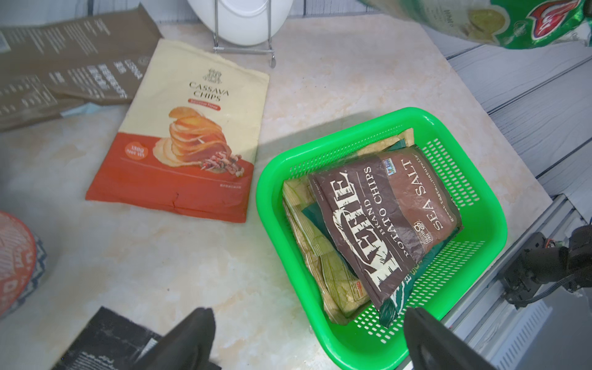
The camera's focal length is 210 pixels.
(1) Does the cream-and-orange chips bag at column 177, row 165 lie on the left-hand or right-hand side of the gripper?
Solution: left
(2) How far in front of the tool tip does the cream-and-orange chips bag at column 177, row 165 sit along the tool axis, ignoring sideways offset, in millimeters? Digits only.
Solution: 222
